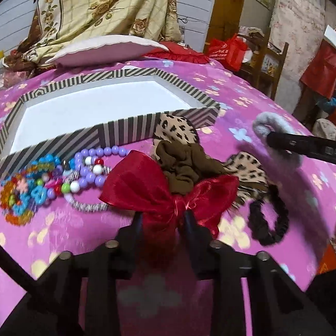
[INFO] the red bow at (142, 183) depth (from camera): 0.102 meters
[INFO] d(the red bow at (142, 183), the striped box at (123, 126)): 0.085 meters
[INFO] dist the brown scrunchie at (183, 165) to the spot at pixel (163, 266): 0.079 meters
